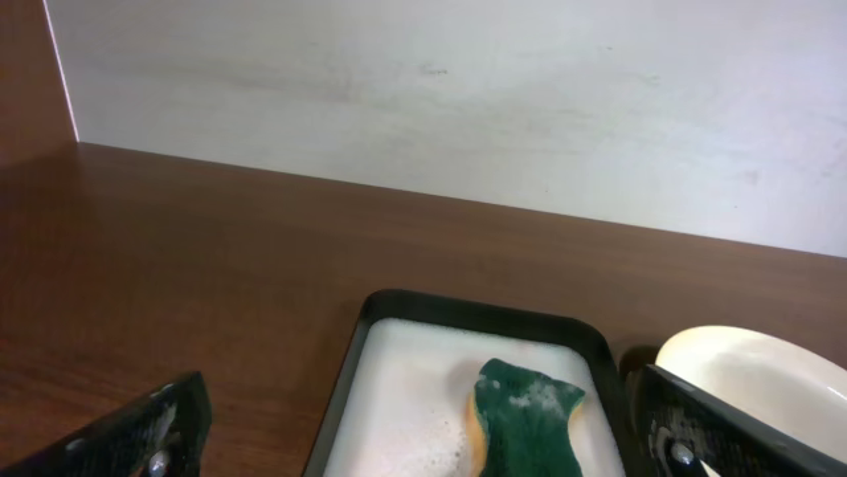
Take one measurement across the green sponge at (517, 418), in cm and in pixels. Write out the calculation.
Real span ≈ 6.1 cm
Edges: (466, 417), (567, 420)
Span in pixels = √((567 − 466)² + (420 − 417)²) = 101 px
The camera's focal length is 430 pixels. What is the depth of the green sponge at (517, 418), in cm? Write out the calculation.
Depth = focal length × real span / span in pixels = 430 × 6.1 / 101 = 26.0 cm
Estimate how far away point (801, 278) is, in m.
0.51
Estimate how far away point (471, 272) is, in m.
0.44
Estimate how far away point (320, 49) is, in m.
0.53
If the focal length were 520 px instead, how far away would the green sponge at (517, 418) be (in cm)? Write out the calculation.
Depth = focal length × real span / span in pixels = 520 × 6.1 / 101 = 31.4 cm
